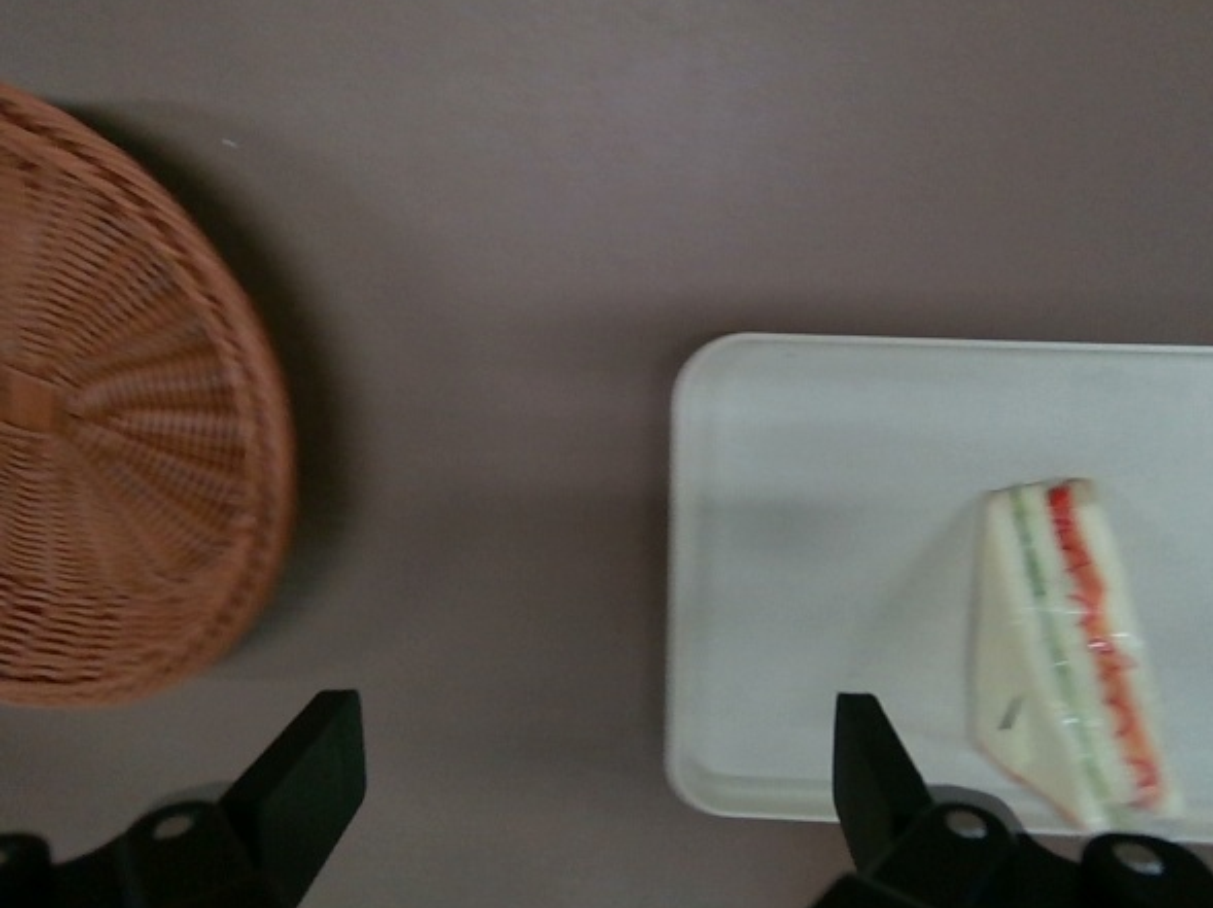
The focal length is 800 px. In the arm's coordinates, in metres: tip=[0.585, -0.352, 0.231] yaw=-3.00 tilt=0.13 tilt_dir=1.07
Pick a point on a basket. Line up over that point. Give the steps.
Basket: pixel (124, 435)
Going straight down, the gripper lands at: (672, 429)
Offset right in the picture ≈ -0.268 m
Offset up in the picture ≈ -0.003 m
Picture right, in the arm's axes = (cos(yaw), sin(yaw)) = (cos(-3.00), sin(-3.00)) = (-0.990, -0.141)
Picture up, in the arm's axes = (-sin(yaw), cos(yaw)) = (0.141, -0.990)
Move = offset right * picture right + offset up * picture up = -0.268 * (-0.990, -0.141) + (-0.003) * (0.141, -0.990) = (0.265, 0.041) m
Goal = tip + move = (0.585, -0.352) + (0.265, 0.041) = (0.850, -0.311) m
Distance to move = sqrt(0.265^2 + 0.041^2) = 0.268 m
Lined up to begin with (within 0.02 m)? 0.268 >= 0.02, so no
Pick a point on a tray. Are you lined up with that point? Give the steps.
Tray: pixel (824, 538)
Going straight down, the gripper lands at: (672, 429)
Offset right in the picture ≈ 0.074 m
Offset up in the picture ≈ -0.056 m
Picture right, in the arm's axes = (cos(yaw), sin(yaw)) = (cos(-3.00), sin(-3.00)) = (-0.990, -0.141)
Picture up, in the arm's axes = (-sin(yaw), cos(yaw)) = (0.141, -0.990)
Move = offset right * picture right + offset up * picture up = 0.074 * (-0.990, -0.141) + (-0.056) * (0.141, -0.990) = (-0.081, 0.045) m
Goal = tip + move = (0.585, -0.352) + (-0.081, 0.045) = (0.504, -0.307) m
Distance to move = sqrt((-0.081)^2 + 0.045^2) = 0.093 m
Lined up (within 0.02 m)? 0.093 >= 0.02, so no
